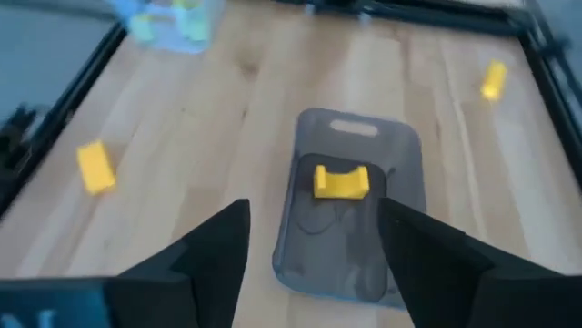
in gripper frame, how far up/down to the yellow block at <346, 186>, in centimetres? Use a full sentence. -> For the arm to point straight at the yellow block at <346, 186>, its up/down shift in the gripper's frame is 9.9 cm down.
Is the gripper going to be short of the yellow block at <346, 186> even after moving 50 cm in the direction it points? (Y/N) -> N
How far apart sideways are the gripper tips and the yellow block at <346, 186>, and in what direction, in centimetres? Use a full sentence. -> The side-to-side move that centers the gripper on the yellow block at <346, 186> is 5.7 cm right.
